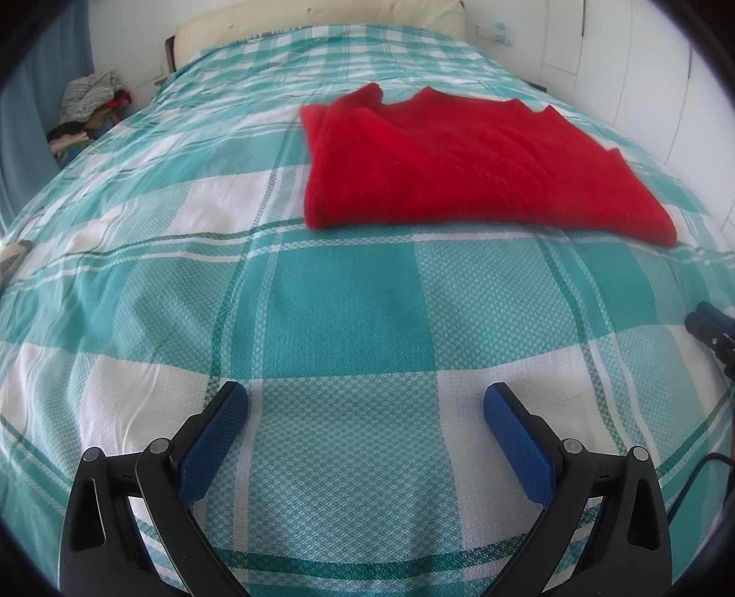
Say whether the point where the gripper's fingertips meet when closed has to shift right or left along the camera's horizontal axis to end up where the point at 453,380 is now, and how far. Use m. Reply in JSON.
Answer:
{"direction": "right", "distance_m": 0.034}

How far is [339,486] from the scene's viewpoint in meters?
0.08

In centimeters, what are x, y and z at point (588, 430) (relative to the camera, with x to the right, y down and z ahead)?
(8.7, 4.9, 7.6)

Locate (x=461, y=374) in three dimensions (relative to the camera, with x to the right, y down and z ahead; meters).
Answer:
(0.037, 0.026, 0.100)

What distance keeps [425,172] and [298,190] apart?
9.1 cm

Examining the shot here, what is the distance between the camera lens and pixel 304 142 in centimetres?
22.8

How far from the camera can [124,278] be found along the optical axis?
0.454 ft

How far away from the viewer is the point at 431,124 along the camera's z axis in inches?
9.39

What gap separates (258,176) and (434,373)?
19.9 cm

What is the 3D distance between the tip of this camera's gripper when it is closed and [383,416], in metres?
0.04

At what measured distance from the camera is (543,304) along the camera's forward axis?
0.12 meters

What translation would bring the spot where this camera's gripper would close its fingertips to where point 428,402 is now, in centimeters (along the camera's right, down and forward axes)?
(2.3, 0.0, -3.5)

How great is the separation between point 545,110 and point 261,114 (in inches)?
15.21

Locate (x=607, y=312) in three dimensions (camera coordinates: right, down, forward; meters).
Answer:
(0.129, 0.004, 0.109)

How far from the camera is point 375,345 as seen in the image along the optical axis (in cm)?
11.1

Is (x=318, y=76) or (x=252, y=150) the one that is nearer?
(x=252, y=150)

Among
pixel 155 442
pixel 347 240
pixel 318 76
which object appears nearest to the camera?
pixel 155 442

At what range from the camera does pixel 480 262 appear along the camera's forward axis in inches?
5.29

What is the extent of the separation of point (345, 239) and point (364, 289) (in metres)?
0.04

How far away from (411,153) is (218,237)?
0.431ft

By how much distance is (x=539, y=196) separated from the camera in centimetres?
14.3

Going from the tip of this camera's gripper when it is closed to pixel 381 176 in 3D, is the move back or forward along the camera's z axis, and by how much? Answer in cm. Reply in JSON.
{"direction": "forward", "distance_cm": 2.0}

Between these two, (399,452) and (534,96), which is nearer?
(399,452)

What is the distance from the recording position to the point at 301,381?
104 mm

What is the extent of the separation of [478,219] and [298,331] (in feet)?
0.38

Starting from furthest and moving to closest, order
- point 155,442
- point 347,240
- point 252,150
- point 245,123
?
point 245,123 > point 252,150 > point 347,240 > point 155,442

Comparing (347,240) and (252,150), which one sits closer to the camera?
(347,240)
